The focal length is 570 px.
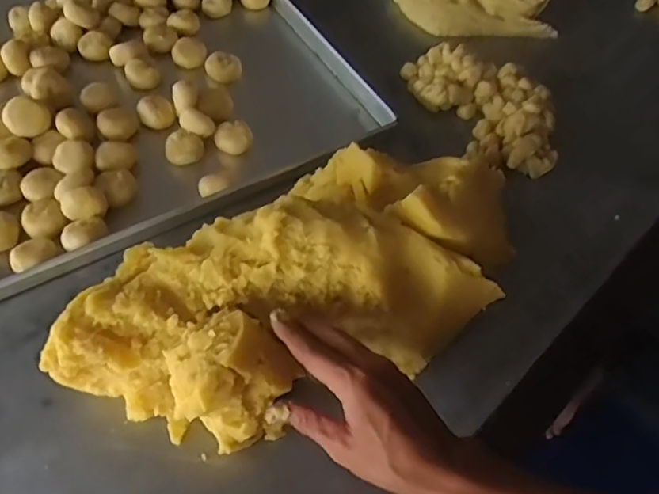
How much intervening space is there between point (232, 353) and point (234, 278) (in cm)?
6.7

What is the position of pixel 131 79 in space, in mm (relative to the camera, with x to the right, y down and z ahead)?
(-230, -195, 658)

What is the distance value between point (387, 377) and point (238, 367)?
0.351 feet

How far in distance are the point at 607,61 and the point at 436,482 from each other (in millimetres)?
669

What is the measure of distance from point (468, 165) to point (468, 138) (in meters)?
0.165

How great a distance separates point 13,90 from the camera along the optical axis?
66.5 cm

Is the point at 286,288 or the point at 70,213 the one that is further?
the point at 70,213

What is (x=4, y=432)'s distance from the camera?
0.445 metres

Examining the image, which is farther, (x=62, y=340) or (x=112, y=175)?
(x=112, y=175)

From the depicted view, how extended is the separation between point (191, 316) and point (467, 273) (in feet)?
0.748

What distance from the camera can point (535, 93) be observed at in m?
0.651

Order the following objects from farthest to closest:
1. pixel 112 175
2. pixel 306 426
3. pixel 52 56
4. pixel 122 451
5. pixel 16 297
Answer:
pixel 52 56, pixel 112 175, pixel 16 297, pixel 122 451, pixel 306 426

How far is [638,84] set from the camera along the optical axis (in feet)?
2.292

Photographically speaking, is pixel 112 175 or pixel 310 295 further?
pixel 112 175

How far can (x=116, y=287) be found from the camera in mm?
443

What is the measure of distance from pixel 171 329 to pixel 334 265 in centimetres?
13.6

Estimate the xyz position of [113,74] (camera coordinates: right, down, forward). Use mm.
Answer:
(-264, -211, 693)

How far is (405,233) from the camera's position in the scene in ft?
1.548

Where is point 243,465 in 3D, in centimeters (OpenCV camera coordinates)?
(-6.6, 16.8, 43.4)

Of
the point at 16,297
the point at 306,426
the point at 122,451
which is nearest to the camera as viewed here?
the point at 306,426

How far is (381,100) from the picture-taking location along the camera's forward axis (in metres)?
0.637

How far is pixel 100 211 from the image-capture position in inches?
21.15

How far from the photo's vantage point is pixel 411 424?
14.54 inches
